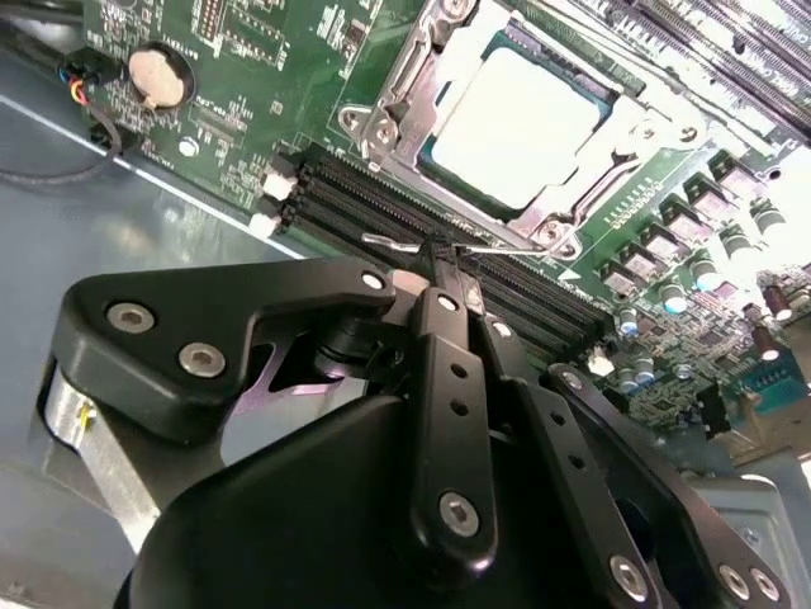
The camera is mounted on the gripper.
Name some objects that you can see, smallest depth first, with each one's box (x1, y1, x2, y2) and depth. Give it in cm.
- cylindrical capacitor: [754, 208, 788, 245], 16.1 cm
- cylindrical capacitor: [722, 233, 757, 269], 16.9 cm
- green motherboard: [85, 0, 811, 426], 17.1 cm
- thin black cable: [0, 103, 123, 187], 17.9 cm
- cylindrical capacitor: [691, 260, 724, 292], 17.9 cm
- cylindrical capacitor: [763, 285, 793, 321], 18.1 cm
- cylindrical capacitor: [659, 283, 688, 315], 18.9 cm
- cylindrical capacitor: [751, 326, 781, 362], 19.2 cm
- black memory slot: [291, 148, 610, 363], 19.7 cm
- cylindrical capacitor: [617, 308, 639, 337], 20.3 cm
- cylindrical capacitor: [634, 357, 655, 386], 22.1 cm
- cylindrical capacitor: [674, 364, 693, 381], 22.1 cm
- cylindrical capacitor: [618, 368, 639, 395], 22.5 cm

